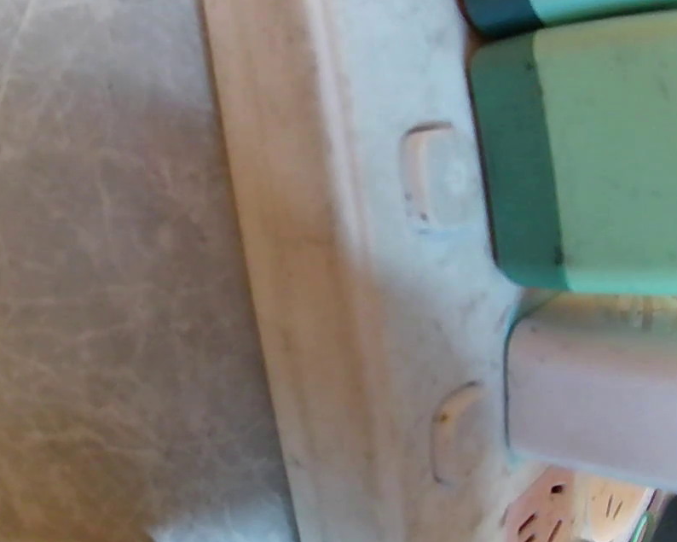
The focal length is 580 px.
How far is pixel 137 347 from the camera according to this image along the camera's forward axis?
0.08m

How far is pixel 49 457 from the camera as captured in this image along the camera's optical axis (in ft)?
0.24

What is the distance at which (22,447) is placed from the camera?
2.76 inches

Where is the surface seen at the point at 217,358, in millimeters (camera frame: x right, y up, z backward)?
(-20, -15, -93)

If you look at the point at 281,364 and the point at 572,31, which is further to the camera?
the point at 281,364

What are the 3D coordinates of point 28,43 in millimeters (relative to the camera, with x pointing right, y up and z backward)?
(-43, 33, -68)

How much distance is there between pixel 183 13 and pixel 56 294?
1.94 inches

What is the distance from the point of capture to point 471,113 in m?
0.09

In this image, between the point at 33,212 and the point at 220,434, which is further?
the point at 220,434

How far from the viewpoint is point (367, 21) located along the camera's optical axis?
7.2 cm

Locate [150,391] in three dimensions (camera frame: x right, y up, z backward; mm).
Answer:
(-29, -19, -84)

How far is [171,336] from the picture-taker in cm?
8.7

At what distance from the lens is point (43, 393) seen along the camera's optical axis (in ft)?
0.24

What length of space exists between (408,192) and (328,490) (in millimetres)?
49

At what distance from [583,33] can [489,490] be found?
0.08m

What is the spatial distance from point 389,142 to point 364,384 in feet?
0.11

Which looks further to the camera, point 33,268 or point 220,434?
point 220,434

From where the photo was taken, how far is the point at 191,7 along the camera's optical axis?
0.09 meters

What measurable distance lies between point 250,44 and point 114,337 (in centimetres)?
4.8

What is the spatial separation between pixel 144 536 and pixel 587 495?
0.11 metres

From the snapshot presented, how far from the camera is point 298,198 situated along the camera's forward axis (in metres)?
0.08
